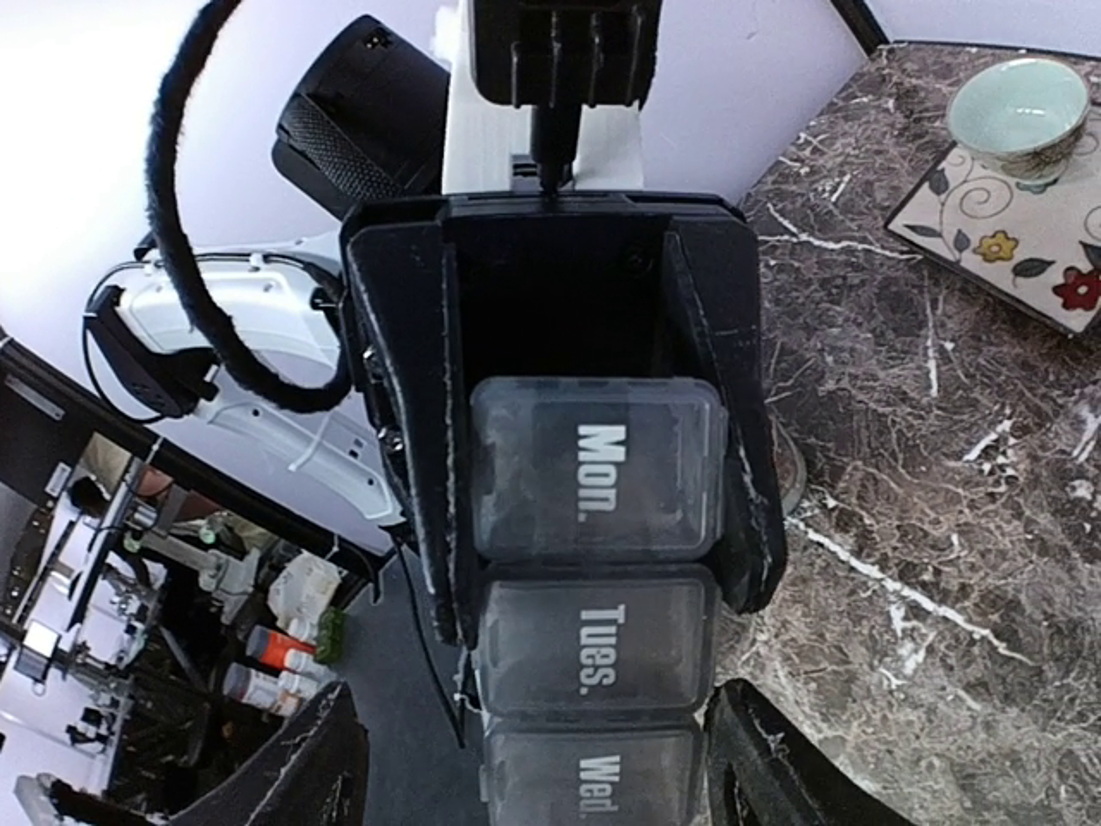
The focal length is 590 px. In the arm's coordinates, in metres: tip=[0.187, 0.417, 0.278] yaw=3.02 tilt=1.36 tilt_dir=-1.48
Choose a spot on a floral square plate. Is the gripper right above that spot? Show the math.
Floral square plate: at (1022, 240)
Where the gripper would land: (536, 713)
Offset right in the image ≈ 0.234 m
Offset up in the image ≈ 0.273 m
Image right, in the arm's axes = (cos(yaw), sin(yaw)) = (cos(3.02), sin(3.02)) = (-0.993, 0.121)
Image up, in the arm's axes = (-sin(yaw), cos(yaw)) = (-0.121, -0.993)
Move = offset right × image right + offset up × image up = 0.234 × (-0.993, 0.121) + 0.273 × (-0.121, -0.993) = (-0.265, -0.243) m
Target = tip + move = (0.187, 0.417) + (-0.265, -0.243) = (-0.078, 0.174) m
Distance to move = √((-0.265)² + (-0.243)²) = 0.360 m
Lined up (within 0.02 m)? 0.360 ≥ 0.02, so no
